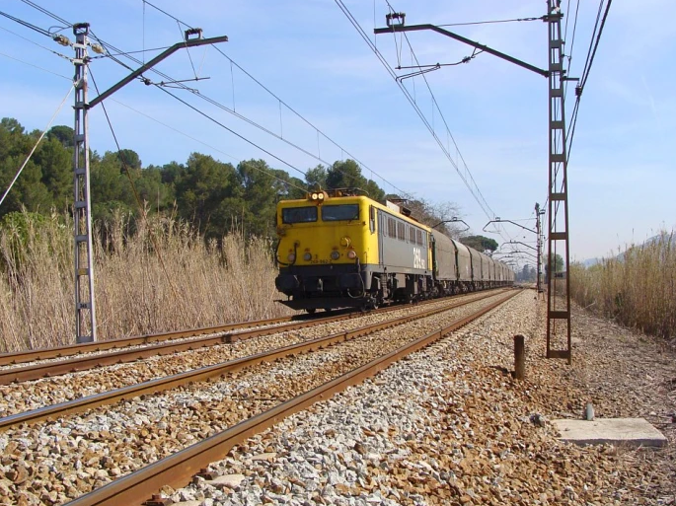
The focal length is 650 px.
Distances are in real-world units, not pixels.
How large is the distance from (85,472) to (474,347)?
788 centimetres

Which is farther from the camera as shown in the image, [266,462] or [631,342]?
[631,342]

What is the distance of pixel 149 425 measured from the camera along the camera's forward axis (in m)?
5.08

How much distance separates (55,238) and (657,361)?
10.7 metres

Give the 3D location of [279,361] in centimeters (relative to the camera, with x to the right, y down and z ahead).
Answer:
(-78, 145, 871)

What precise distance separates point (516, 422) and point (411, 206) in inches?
2074

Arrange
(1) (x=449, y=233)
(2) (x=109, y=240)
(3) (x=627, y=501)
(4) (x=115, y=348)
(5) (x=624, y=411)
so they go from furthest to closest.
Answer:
(1) (x=449, y=233), (2) (x=109, y=240), (4) (x=115, y=348), (5) (x=624, y=411), (3) (x=627, y=501)

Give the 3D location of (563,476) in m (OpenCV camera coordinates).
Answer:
(1.67, 1.66, 4.82)

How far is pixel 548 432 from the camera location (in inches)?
238

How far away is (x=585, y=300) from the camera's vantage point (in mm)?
30503

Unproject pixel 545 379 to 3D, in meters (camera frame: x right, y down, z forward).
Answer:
(2.82, 1.72, 8.88)

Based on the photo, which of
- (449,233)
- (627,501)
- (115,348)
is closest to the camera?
(627,501)

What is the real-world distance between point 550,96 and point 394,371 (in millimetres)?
5304

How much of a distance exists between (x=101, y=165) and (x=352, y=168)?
18.3 metres

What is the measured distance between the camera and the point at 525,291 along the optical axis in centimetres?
5202

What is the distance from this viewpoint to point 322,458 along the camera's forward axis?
4141mm

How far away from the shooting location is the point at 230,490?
11.8ft

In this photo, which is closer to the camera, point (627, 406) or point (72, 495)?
point (72, 495)

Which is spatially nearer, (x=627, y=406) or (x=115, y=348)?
(x=627, y=406)

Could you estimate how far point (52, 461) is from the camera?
13.2 ft

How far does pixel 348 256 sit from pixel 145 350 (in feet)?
25.0

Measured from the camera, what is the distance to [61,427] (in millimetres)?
4864

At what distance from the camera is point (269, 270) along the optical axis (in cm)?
1872
